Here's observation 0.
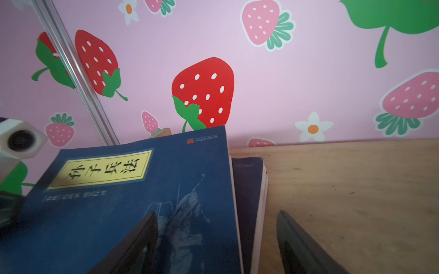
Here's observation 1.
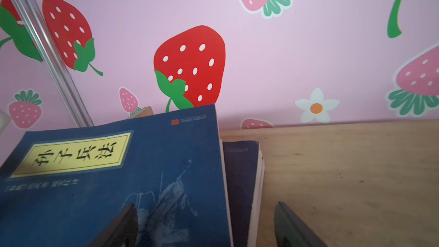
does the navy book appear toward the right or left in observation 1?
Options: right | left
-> left
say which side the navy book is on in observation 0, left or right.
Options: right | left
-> left
